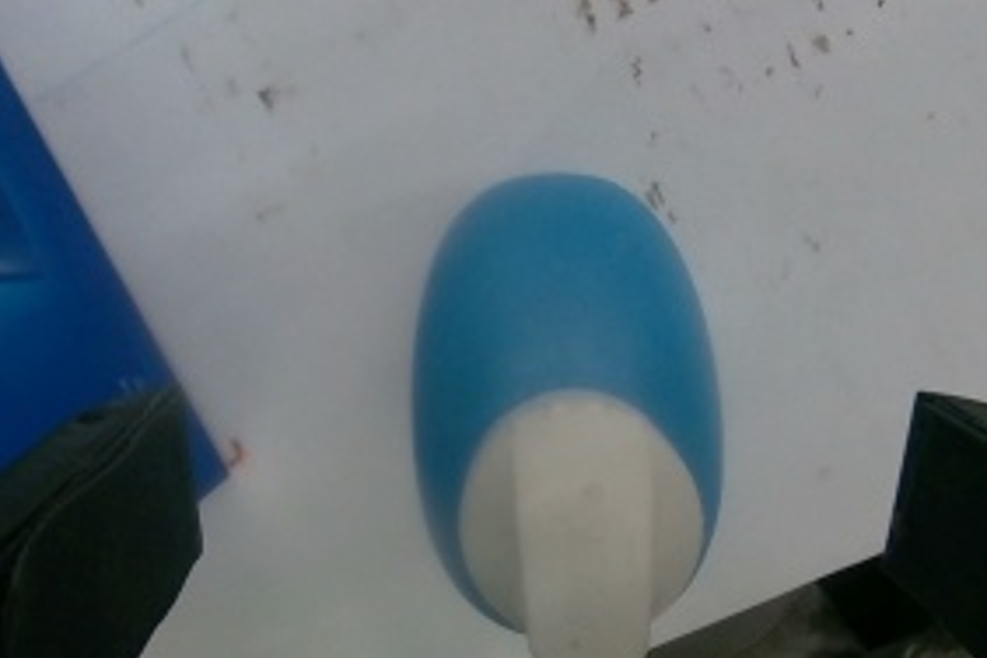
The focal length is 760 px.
### For my lab report, what is the width of the white cap? Measure in cm. Round it.
3 cm

### Let me know the depth of the white cap.
[1] 4 cm
[2] 9 cm
2

